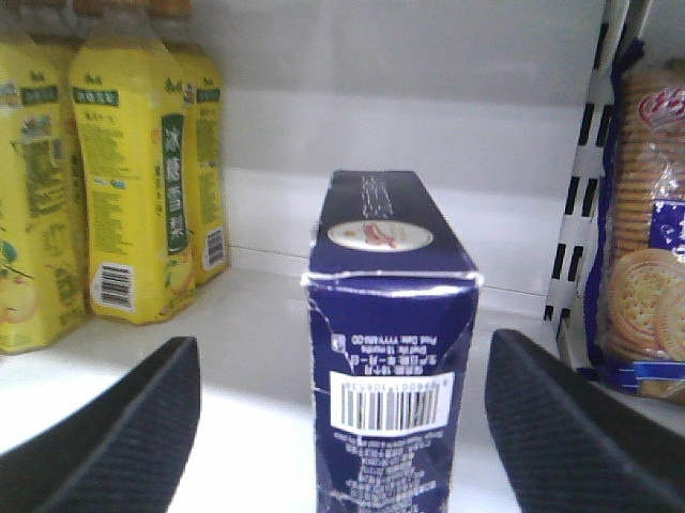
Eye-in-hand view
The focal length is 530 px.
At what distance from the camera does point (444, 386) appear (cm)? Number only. 13.4
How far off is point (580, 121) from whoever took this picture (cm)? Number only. 35.7
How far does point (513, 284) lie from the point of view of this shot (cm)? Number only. 40.2
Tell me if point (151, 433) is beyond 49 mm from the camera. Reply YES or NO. YES
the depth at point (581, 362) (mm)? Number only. 335
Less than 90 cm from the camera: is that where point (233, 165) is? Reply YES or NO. YES
